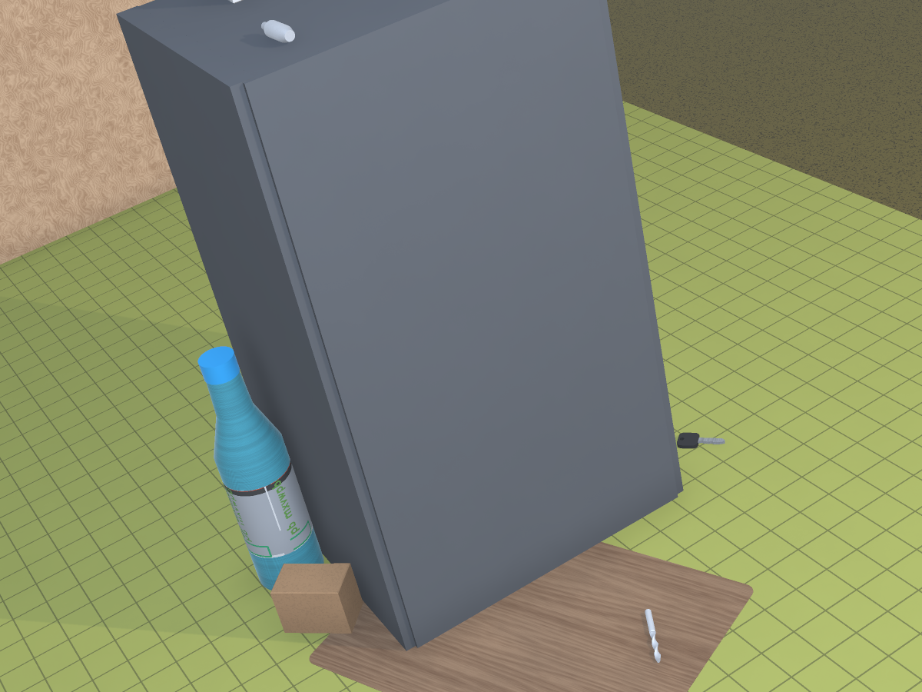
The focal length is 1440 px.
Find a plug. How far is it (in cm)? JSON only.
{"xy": [278, 31], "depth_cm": 94.8}
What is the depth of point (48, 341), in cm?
173.8
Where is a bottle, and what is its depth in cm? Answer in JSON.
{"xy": [257, 474], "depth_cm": 119.7}
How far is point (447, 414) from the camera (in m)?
1.095
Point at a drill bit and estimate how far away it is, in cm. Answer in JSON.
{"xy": [652, 633], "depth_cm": 112.9}
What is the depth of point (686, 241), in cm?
162.5
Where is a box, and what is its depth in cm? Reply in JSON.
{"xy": [316, 598], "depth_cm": 118.8}
